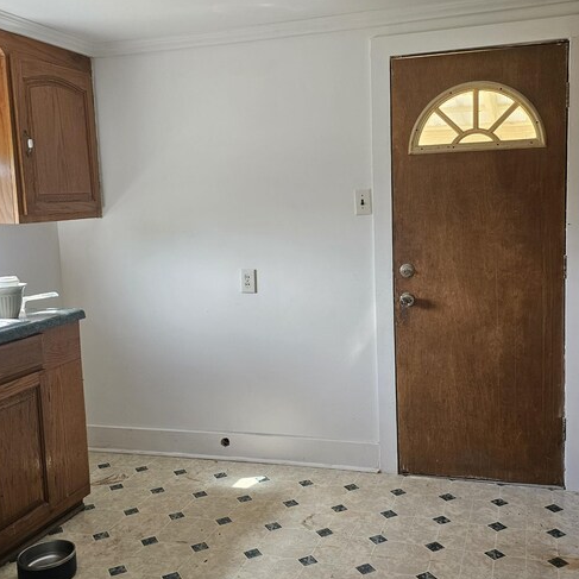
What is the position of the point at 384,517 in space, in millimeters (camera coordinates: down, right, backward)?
(974, 407, -2879)

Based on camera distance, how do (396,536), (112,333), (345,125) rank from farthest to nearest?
1. (112,333)
2. (345,125)
3. (396,536)

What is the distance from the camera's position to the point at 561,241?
295 cm

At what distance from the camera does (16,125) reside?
2987mm

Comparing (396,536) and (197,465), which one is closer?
(396,536)

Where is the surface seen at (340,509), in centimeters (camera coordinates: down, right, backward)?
(97, 23, -298)

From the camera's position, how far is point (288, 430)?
3513 millimetres

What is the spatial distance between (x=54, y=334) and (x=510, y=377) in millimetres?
2032

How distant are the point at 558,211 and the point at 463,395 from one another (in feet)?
3.12

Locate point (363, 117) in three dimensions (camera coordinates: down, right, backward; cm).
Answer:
(-82, 35, -318)

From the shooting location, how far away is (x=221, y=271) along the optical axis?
353 centimetres

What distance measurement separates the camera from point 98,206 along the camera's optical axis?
363 cm

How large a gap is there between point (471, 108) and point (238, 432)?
6.59ft

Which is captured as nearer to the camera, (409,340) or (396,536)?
(396,536)

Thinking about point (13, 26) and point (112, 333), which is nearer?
point (13, 26)

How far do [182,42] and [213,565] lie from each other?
2432 mm

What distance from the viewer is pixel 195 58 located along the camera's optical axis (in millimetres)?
3404

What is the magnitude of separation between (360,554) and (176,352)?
1.55 meters

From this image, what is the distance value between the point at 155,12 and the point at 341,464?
232 cm

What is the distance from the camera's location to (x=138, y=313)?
372 cm

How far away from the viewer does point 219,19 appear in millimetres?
3086

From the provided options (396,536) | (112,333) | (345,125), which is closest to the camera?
(396,536)

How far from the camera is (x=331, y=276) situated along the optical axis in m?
3.34
